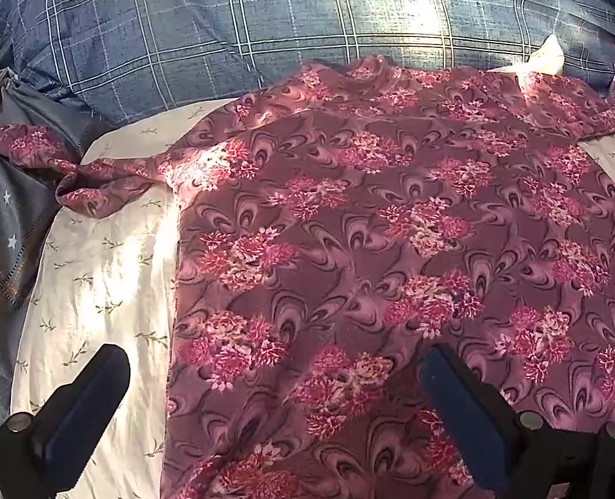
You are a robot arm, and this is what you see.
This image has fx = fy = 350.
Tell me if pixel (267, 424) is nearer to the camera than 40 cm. yep
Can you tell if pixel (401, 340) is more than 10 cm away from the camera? yep
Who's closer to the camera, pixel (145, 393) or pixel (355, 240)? pixel (145, 393)
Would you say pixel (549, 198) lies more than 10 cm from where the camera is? yep
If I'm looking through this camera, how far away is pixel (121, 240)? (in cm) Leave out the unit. 29.0
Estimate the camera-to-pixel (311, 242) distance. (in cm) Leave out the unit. 25.7
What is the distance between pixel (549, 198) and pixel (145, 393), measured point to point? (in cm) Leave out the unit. 36.5
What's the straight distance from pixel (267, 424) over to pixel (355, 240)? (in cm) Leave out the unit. 14.3
